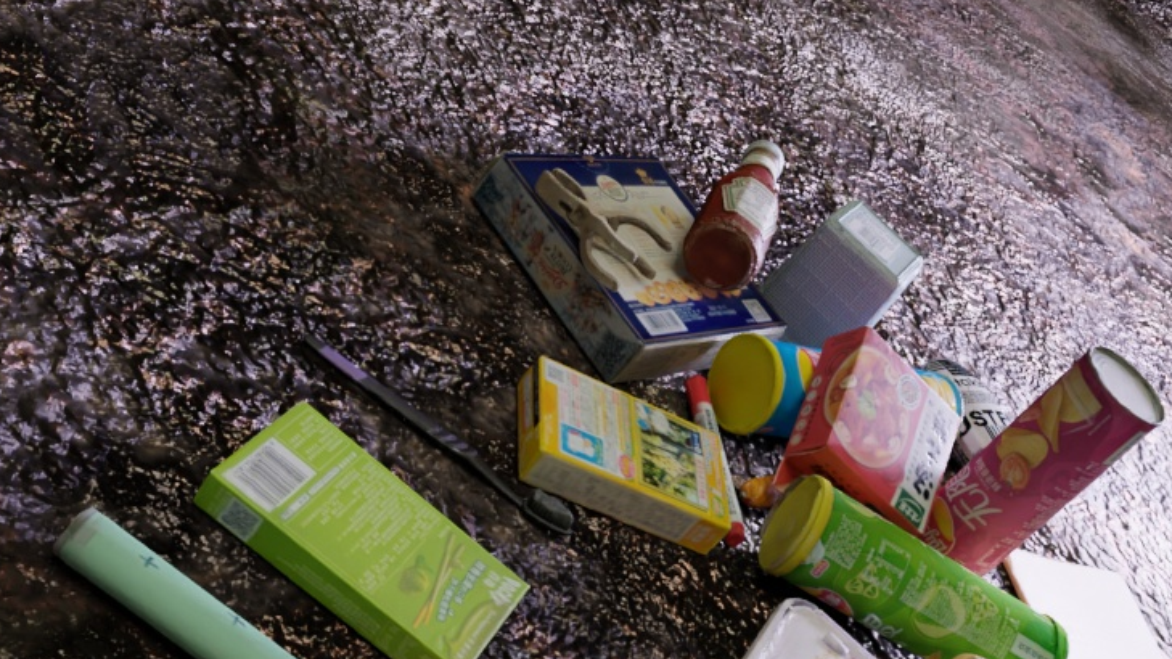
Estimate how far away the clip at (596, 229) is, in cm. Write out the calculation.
Edge pixels: (540, 175), (670, 249)
True size across the view ≈ 10.2 cm
Size in the image = sqrt((670 - 540)^2 + (249 - 175)^2) = 150 px
Focal length ≈ 1480 px
Depth = focal length * true size / size in the image = 1480 * 10.2 / 150 = 100.6 cm
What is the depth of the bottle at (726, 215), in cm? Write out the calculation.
Edge pixels: (780, 148), (700, 284)
True size across the view ≈ 12.0 cm
Size in the image = sqrt((780 - 700)^2 + (284 - 148)^2) = 158 px
Depth = focal length * true size / size in the image = 1480 * 12.0 / 158 = 112.4 cm
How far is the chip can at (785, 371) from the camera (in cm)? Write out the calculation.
Edge pixels: (711, 361), (964, 412)
True size across the view ≈ 19.1 cm
Size in the image = sqrt((964 - 711)^2 + (412 - 361)^2) = 258 px
Depth = focal length * true size / size in the image = 1480 * 19.1 / 258 = 109.6 cm
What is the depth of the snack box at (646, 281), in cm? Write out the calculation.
Edge pixels: (522, 152), (688, 370)
True size across the view ≈ 19.9 cm
Size in the image = sqrt((688 - 522)^2 + (370 - 152)^2) = 274 px
Depth = focal length * true size / size in the image = 1480 * 19.9 / 274 = 107.5 cm
